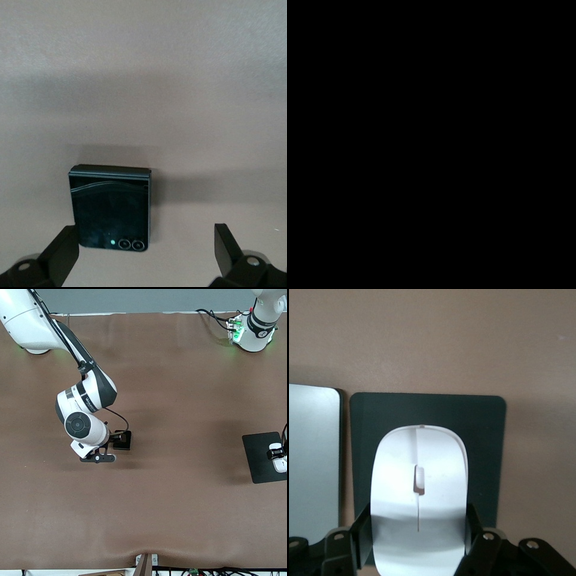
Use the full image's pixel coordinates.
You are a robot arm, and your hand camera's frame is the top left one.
measured depth of the phone at pixel [111, 207] (cm)	21.1
range the phone at pixel [111, 207] to pixel [23, 52] (cm)	14.9
Euclidean pixel [202, 29]–pixel [263, 69] (cm)	5.5
deeper object, pixel [33, 174] vs pixel [23, 52]	pixel [33, 174]
3D dist pixel [33, 174] to pixel [102, 36] (cm)	14.3
estimated depth of pixel [184, 150] (cm)	19.9
pixel [202, 29] camera distance (cm)	16.7
measured depth of pixel [102, 36] (cm)	18.0
